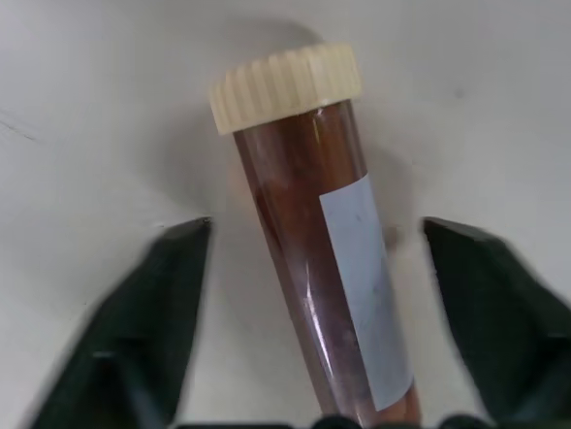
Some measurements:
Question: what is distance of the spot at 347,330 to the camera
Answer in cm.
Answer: approximately 8.9 cm

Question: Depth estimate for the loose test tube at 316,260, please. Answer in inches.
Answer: approximately 3.4 in

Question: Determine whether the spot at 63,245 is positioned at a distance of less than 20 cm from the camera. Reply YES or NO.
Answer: YES

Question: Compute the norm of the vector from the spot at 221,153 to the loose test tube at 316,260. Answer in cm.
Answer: approximately 3.9 cm

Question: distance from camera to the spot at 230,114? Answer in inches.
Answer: approximately 3.3 in

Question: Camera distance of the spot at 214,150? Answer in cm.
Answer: approximately 10.2 cm

